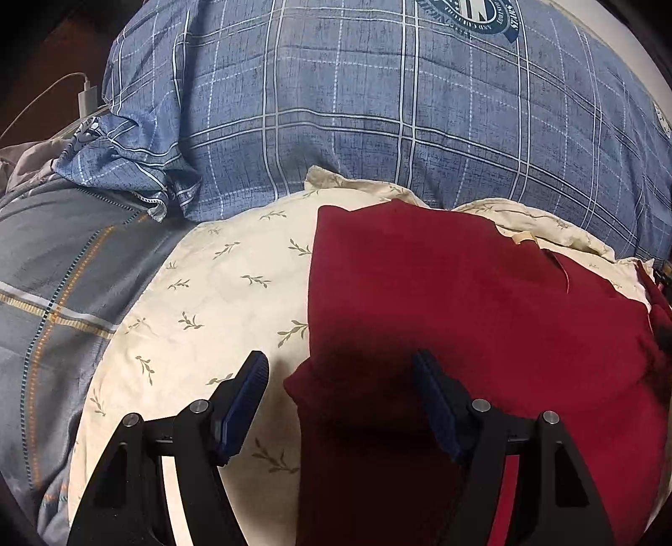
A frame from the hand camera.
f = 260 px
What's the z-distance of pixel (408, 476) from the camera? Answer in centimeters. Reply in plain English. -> Maybe 9.6 centimeters.
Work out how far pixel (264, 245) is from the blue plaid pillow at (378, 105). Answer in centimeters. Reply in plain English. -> Roughly 20.7 centimeters.
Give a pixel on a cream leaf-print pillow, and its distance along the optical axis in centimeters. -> (219, 303), 18.1 centimeters
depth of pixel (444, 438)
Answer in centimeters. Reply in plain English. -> About 7.0 centimeters.
